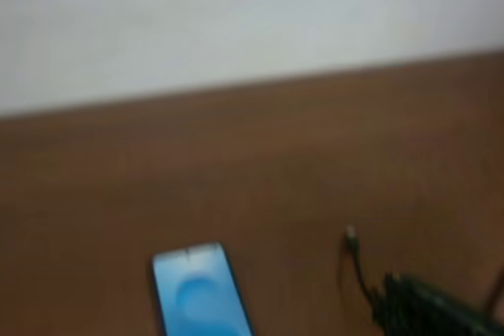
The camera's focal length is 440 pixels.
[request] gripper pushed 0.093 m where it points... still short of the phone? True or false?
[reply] true
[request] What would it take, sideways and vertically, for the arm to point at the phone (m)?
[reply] right: 0.017 m; down: 0.251 m
